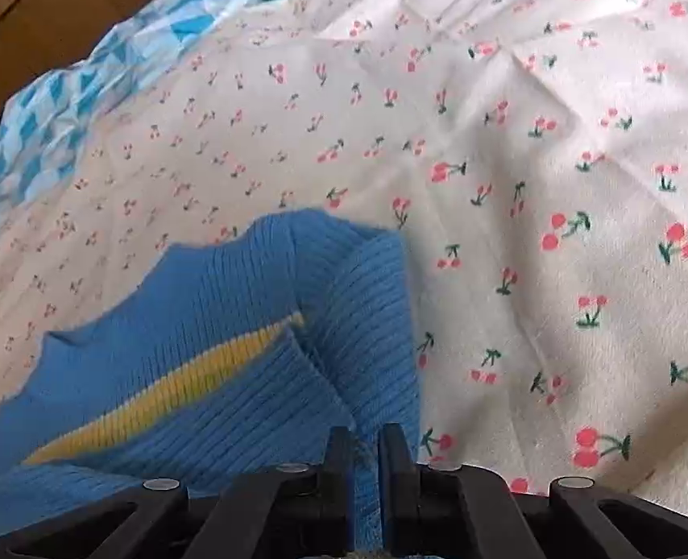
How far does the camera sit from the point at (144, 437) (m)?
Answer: Around 0.255 m.
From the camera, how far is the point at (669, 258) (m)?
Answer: Roughly 0.169 m from the viewpoint.
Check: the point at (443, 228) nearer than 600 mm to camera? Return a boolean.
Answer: true
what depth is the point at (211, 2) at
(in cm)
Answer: Looks like 73.5 cm.
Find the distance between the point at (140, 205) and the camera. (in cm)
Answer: The depth is 44.5 cm.
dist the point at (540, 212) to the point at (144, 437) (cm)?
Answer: About 19.3 cm apart.
